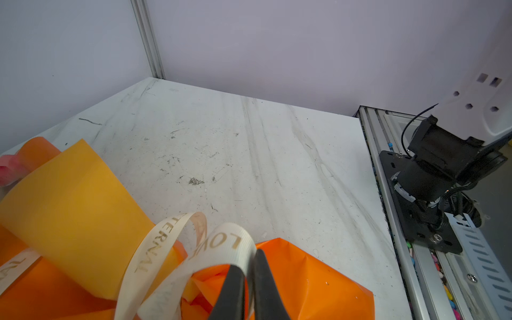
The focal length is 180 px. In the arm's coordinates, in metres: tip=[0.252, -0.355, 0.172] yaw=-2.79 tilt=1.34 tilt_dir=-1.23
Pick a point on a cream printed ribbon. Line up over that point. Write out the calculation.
Cream printed ribbon: at (230, 247)
Spot straight below the gripper: below the image
Gap right in the image ~ -0.011 m
Gap up in the image ~ 0.003 m
Image right, in the arm's axes = (cos(yaw), sin(yaw)) = (cos(-2.79), sin(-2.79)) = (-0.939, -0.344)
Image up, in the arm's axes = (-sin(yaw), cos(yaw)) = (0.344, -0.939)
Move = gap right * image right + gap up * image up = -0.011 * (-0.939, -0.344) + 0.003 * (0.344, -0.939) = (0.011, 0.001) m
Goal = tip + move = (0.252, -0.355) + (0.011, 0.001) = (0.263, -0.354) m
Distance to move = sqrt(0.011**2 + 0.001**2) = 0.011 m
Lined up before the move (within 0.02 m)? 0.011 < 0.02, so yes
